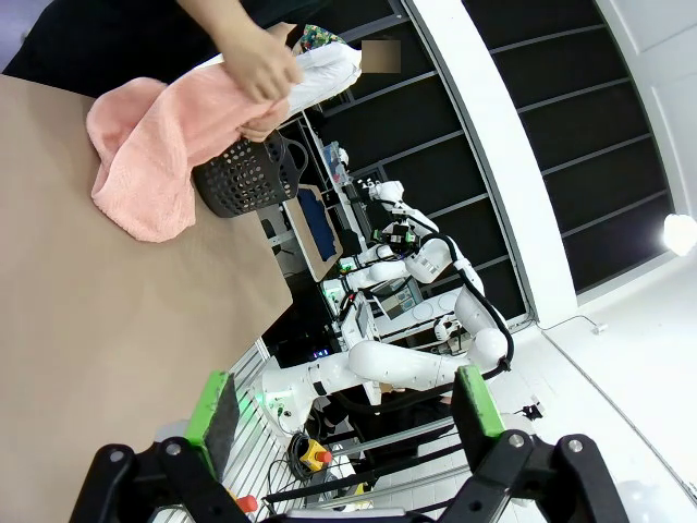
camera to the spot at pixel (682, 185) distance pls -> 3.317m or so.
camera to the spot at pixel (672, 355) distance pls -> 2.445m or so.
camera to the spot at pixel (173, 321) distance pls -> 0.642m or so.
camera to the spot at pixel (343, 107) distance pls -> 4.354m or so.
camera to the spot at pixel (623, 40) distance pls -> 3.302m or so.
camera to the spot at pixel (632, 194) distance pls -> 3.909m or so.
